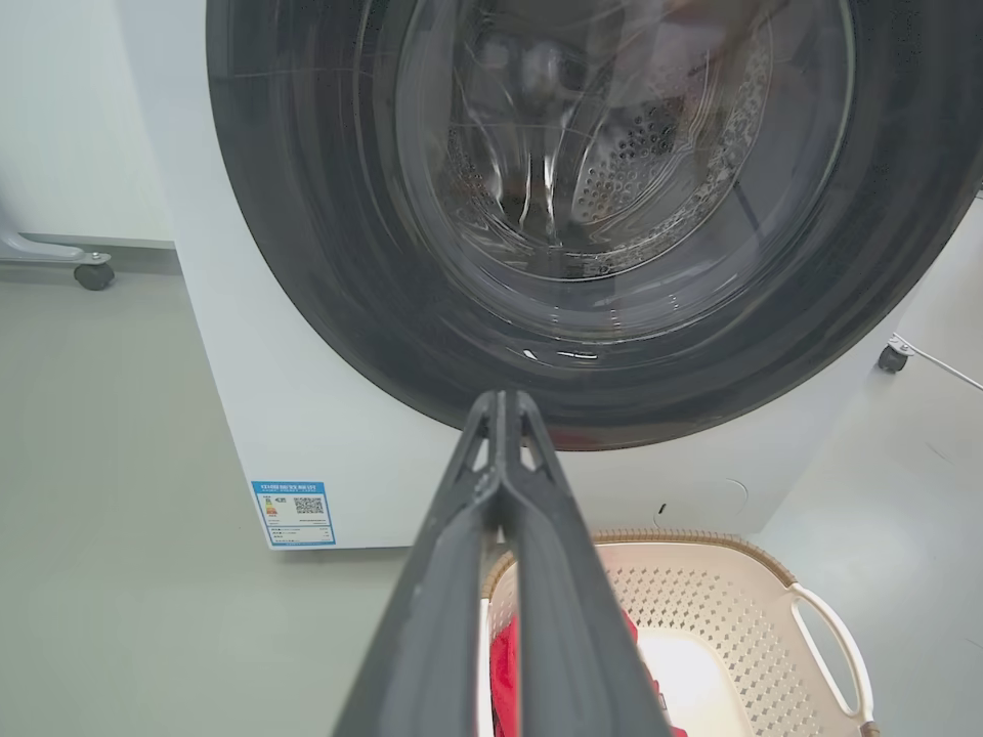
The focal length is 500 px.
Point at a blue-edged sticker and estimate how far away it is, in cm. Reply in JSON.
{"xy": [289, 500], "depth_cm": 49.5}
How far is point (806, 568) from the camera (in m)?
0.666
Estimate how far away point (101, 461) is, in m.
0.624
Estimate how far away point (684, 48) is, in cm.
31.6
